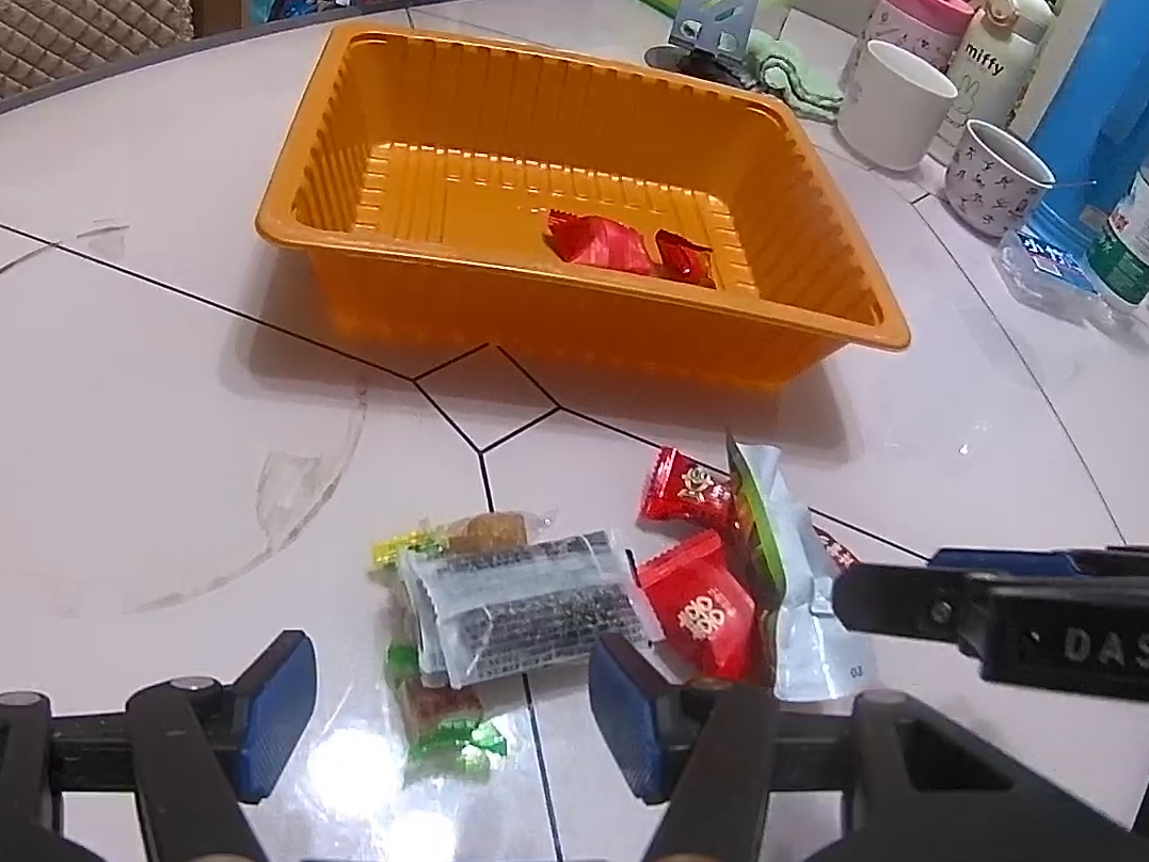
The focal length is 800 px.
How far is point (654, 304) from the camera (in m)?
0.31
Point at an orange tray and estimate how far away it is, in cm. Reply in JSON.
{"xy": [425, 161], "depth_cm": 43.1}
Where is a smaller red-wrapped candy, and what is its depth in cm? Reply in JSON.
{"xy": [703, 609], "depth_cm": 25.9}
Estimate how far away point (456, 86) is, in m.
0.42
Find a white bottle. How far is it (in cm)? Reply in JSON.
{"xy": [994, 65], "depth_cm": 49.4}
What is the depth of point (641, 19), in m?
0.65
